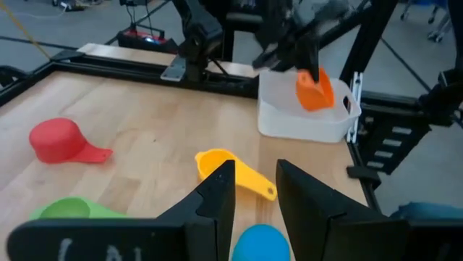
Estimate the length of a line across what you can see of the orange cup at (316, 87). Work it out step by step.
Actual size ≈ 7.1 cm
Endpoints: (296, 92), (330, 85)
Size in pixels = √((330 − 296)² + (92 − 85)²) = 35 px
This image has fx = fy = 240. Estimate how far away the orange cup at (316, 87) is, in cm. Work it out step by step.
Distance from the camera = focal length × actual size ÷ size in pixels = 240 × 7.1 ÷ 35 = 48.7 cm
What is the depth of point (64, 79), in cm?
57.2
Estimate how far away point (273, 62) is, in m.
0.44
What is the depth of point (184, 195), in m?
0.37
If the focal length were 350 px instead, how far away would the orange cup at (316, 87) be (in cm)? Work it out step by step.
Distance from the camera = focal length × actual size ÷ size in pixels = 350 × 7.1 ÷ 35 = 71.0 cm
